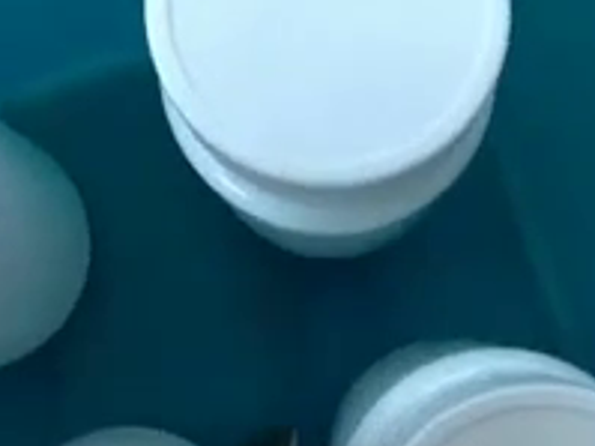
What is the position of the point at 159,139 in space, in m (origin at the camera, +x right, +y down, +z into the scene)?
(-0.022, -0.014, 0.167)

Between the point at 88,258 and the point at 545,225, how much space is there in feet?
0.251

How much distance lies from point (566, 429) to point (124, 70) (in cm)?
10.4

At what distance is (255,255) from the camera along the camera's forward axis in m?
0.165

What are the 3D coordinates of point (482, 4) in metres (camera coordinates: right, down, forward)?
(0.018, -0.021, 0.095)

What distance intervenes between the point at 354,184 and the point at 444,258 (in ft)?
0.233

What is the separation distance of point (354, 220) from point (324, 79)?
0.019 m

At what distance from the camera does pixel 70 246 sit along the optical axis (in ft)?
0.512

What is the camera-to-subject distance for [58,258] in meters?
0.151

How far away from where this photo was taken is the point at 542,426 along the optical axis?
3.55 inches

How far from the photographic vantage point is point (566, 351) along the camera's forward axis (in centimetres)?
16.0

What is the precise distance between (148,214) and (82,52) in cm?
2.9

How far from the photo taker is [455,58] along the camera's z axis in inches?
3.73

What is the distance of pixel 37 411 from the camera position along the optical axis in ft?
0.540

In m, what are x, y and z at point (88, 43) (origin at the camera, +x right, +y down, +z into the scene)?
(-0.034, -0.029, 0.168)

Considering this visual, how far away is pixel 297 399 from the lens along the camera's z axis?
16.3cm

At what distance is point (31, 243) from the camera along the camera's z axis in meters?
0.141
